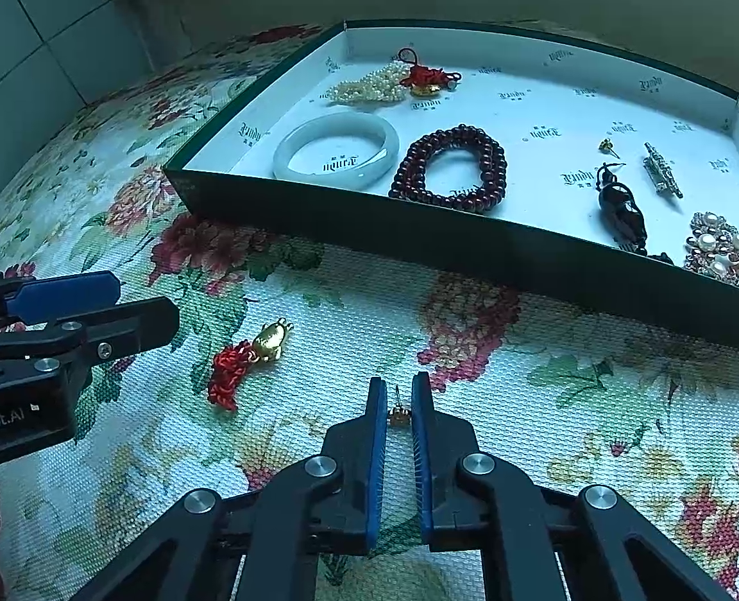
Operator: Which is nearer in depth, the pearl brooch located at <720, 247> or the slim silver clip located at <662, 170>? Answer in a sentence.
Robot: Of the pearl brooch located at <720, 247> and the slim silver clip located at <662, 170>, nearest the camera position is the pearl brooch.
Operator: How far are the pearl brooch located at <720, 247> and the green tray located at <524, 253> from each other, in inches? Answer in a sentence.
Robot: The actual distance between the pearl brooch located at <720, 247> and the green tray located at <524, 253> is close to 4.2 inches.
Operator: Give me the range from the camera to the green tray located at <524, 253>. (Unit: inches) Answer in a sentence.
Robot: Judging by eye, the green tray located at <524, 253> is 4.9 inches from the camera.
